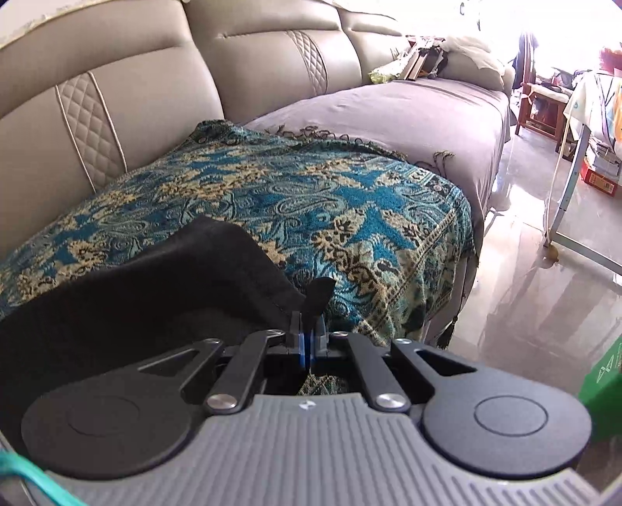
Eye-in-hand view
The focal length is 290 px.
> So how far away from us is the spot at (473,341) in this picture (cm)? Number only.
67
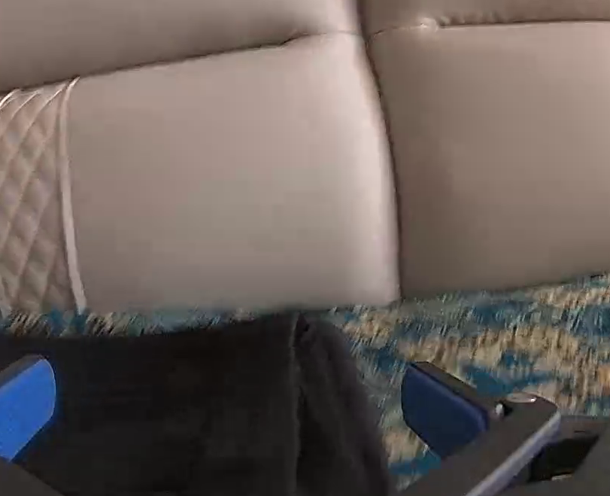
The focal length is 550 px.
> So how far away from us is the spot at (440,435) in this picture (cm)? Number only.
11
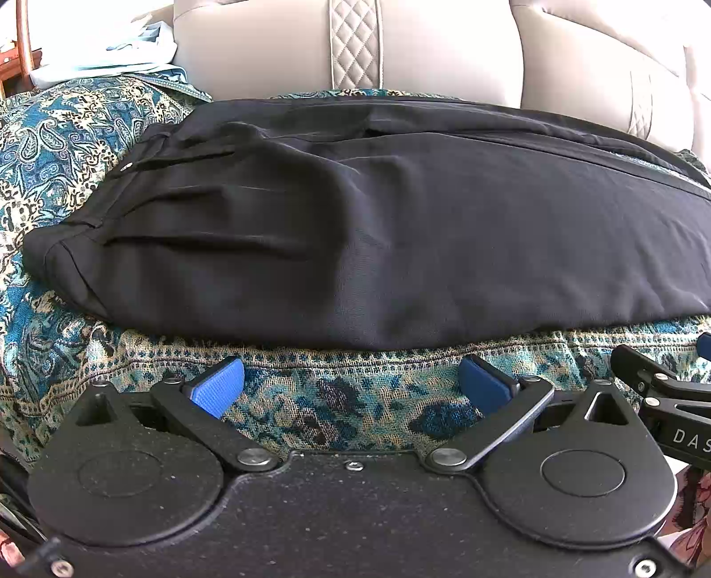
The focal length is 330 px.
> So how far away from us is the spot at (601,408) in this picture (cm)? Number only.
7
